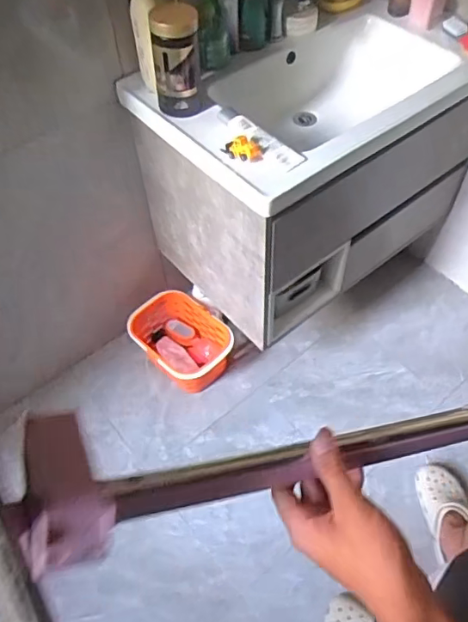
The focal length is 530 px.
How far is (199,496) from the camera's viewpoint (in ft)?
1.289

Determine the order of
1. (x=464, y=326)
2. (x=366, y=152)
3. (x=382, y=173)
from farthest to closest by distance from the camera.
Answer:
(x=464, y=326), (x=382, y=173), (x=366, y=152)

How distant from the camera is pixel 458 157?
141.4 cm

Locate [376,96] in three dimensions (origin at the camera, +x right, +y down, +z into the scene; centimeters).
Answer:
(36.6, -55.3, 136.2)

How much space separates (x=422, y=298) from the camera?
1.814m

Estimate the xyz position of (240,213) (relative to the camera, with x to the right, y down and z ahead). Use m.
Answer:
(0.014, -0.200, 1.087)

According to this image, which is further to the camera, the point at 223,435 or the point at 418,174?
the point at 223,435

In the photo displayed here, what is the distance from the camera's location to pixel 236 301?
1.363m

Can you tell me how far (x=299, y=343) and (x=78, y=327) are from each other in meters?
0.682

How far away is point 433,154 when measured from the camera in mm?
1305

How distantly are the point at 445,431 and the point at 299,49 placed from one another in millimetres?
1087

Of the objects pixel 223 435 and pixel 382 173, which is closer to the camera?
pixel 382 173

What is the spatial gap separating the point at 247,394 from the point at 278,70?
90.1cm

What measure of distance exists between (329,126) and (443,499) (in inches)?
39.28

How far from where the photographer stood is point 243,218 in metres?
1.086

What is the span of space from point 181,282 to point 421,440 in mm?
1272

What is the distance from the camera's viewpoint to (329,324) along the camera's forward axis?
1.739m

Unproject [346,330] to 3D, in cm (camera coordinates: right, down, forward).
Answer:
(36.7, 6.1, 173.3)

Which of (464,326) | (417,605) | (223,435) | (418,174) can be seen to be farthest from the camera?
(464,326)

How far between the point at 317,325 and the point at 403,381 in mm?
321

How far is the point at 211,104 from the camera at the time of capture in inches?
45.50

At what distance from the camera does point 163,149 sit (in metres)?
1.192

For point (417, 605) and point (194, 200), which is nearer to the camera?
point (417, 605)
